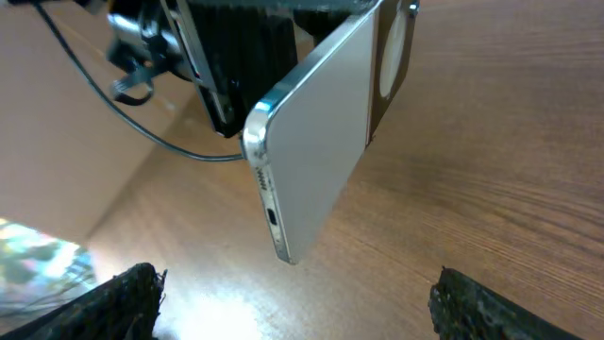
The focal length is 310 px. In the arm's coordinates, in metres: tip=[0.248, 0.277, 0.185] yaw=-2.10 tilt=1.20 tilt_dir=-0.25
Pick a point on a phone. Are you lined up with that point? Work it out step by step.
Phone: at (313, 119)
Going straight down, the gripper lands: below the image
Offset right in the image ≈ 0.020 m
Offset up in the image ≈ 0.043 m
Image right, in the arm's axes = (cos(yaw), sin(yaw)) = (cos(-2.10), sin(-2.10)) = (-0.505, -0.863)
Image up, in the arm's axes = (-sin(yaw), cos(yaw)) = (0.863, -0.505)
Move = offset right · image right + offset up · image up = 0.020 · (-0.505, -0.863) + 0.043 · (0.863, -0.505) = (0.027, -0.039) m
New position = tip + move = (0.248, 0.277) + (0.027, -0.039) = (0.275, 0.238) m
Length of the move = √(0.027² + (-0.039)²) = 0.047 m
Lined up (within 0.02 m)? 0.047 ≥ 0.02, so no
